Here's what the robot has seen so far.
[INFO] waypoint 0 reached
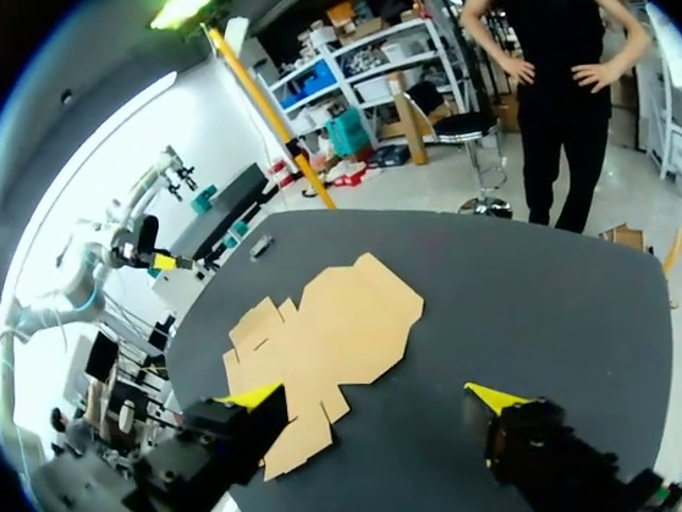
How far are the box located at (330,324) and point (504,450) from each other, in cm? I'd say 39.4 centimetres.
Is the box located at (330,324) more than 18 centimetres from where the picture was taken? Yes.
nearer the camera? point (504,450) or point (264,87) point (504,450)
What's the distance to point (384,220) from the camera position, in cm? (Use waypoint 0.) Approximately 57.7 centimetres.
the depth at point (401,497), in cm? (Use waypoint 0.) That's 18.8 centimetres.
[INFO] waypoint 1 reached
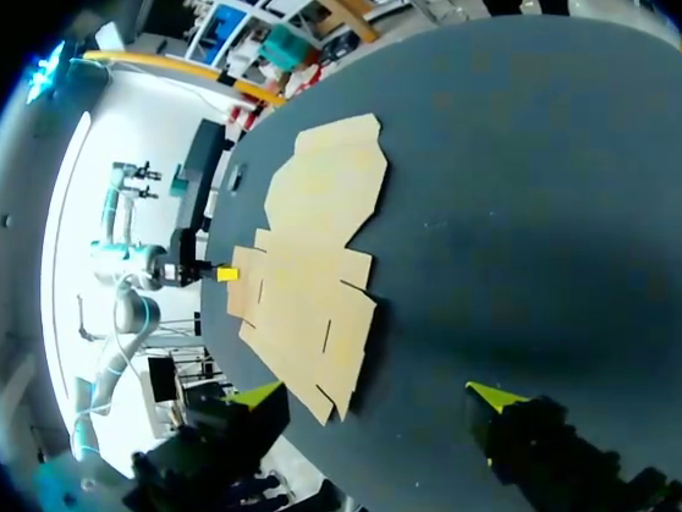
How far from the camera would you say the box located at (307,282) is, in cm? I'd say 34.2 centimetres.
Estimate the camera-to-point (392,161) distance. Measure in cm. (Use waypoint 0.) The depth is 250.2 centimetres.
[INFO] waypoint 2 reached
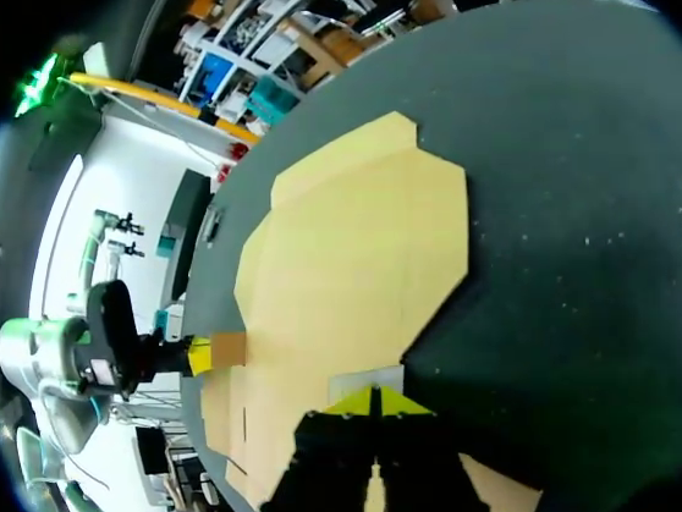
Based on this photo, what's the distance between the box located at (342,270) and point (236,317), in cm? It comes to 19.4 centimetres.
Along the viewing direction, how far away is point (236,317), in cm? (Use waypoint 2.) Maybe 29.8 centimetres.
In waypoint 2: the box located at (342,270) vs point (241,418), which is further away Point (241,418) is more distant.
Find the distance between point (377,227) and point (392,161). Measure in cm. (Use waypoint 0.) 218.5 centimetres
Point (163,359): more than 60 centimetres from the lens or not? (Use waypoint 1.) Yes.
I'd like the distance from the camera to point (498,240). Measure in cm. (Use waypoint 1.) Somewhere near 17.7 centimetres.
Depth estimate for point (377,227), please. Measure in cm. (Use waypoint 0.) Around 57.1 centimetres.
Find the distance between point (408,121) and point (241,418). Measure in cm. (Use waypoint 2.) Somewhere around 33.2 centimetres.
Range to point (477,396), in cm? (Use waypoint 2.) The camera is 8.8 centimetres from point (477,396).
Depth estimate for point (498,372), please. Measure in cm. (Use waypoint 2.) The depth is 8.5 centimetres.
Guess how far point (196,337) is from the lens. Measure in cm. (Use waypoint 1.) It's roughly 170.6 centimetres from the lens.
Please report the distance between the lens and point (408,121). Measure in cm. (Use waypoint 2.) It's about 17.1 centimetres away.
